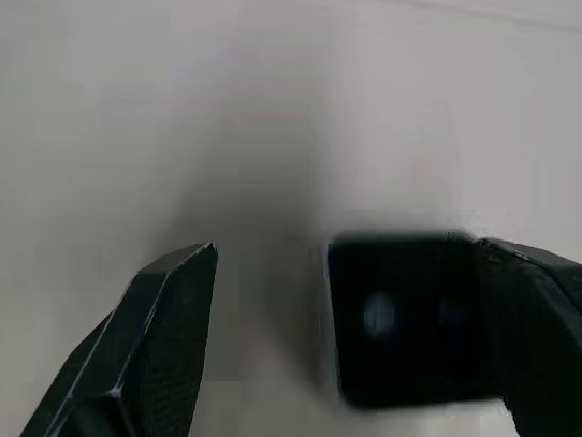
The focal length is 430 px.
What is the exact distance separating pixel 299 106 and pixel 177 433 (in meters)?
0.115

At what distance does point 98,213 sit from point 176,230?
0.024m

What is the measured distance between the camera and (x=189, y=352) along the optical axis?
0.078 metres

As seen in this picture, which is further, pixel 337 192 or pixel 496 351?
pixel 337 192

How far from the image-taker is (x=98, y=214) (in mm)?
125

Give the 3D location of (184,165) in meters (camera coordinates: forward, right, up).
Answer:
(0.137, -0.034, 0.017)

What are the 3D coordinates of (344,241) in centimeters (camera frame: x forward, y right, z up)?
(12.6, 1.6, -0.7)

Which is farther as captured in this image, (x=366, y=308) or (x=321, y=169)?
(x=321, y=169)

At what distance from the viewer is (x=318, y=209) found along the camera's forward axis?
13.2 cm

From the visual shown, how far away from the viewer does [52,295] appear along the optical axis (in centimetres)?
10.9

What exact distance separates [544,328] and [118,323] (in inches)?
2.67

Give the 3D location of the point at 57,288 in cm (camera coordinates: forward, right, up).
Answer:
(11.0, -6.0, -1.8)

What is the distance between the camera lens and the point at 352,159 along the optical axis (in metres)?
0.145

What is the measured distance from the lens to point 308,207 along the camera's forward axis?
0.132 m

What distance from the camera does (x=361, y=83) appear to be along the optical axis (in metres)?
0.163

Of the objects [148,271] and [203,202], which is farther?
[203,202]

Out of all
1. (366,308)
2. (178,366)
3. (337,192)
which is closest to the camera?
(178,366)

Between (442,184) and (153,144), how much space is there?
0.317 ft

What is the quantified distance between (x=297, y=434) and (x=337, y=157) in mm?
87

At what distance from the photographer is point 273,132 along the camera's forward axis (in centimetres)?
14.7

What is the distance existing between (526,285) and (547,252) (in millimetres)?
13

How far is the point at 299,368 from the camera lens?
102 millimetres

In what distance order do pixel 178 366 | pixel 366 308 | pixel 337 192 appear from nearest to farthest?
pixel 178 366, pixel 366 308, pixel 337 192
